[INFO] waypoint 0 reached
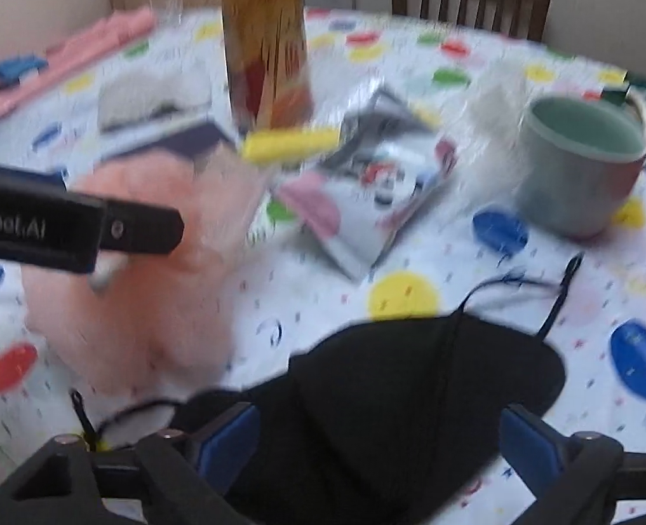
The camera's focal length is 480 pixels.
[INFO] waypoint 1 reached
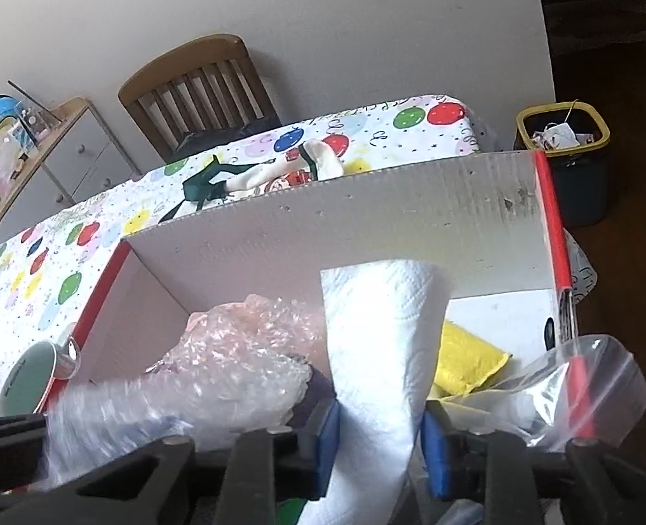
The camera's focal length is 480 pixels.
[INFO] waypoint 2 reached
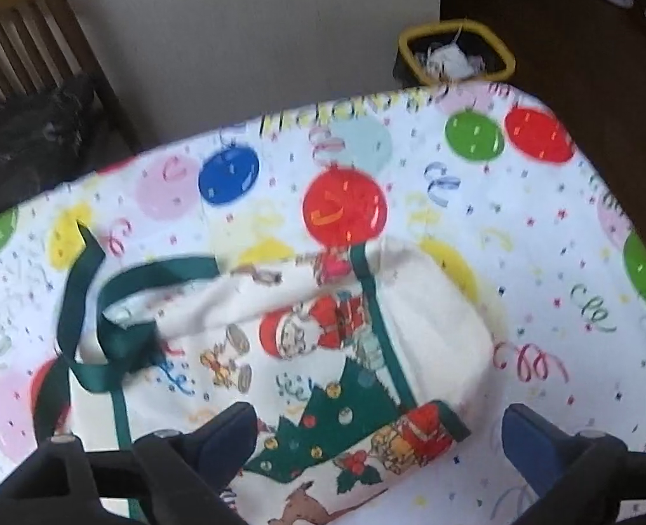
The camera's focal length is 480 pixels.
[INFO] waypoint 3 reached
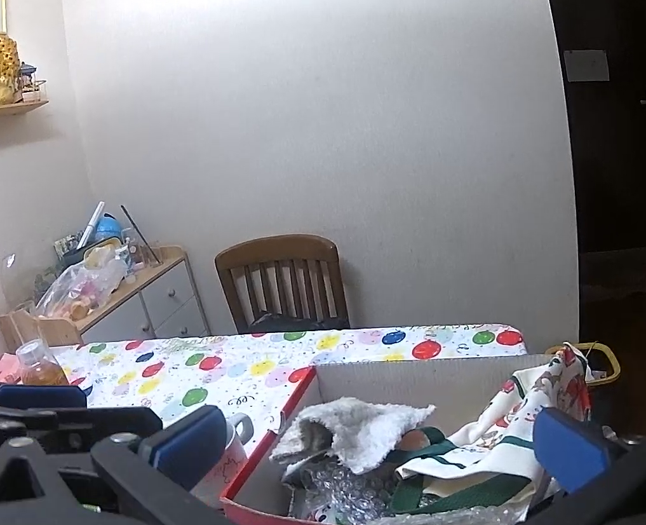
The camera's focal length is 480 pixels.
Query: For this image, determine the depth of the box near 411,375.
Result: 0.439m
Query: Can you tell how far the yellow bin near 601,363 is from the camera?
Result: 1.229m
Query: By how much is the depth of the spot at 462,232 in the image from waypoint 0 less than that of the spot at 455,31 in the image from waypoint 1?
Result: 0.739m
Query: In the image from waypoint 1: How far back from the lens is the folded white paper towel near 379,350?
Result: 0.140m
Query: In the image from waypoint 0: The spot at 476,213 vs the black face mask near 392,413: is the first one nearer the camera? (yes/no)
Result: no
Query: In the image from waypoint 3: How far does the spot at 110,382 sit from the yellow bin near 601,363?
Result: 1.309m
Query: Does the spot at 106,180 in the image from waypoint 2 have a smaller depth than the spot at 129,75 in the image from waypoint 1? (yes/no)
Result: yes
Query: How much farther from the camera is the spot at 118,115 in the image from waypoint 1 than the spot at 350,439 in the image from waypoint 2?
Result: 1.081m
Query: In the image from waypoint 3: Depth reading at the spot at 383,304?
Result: 1.442m
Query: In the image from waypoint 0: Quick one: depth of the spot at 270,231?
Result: 0.299m
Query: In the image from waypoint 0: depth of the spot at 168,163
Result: 0.205m
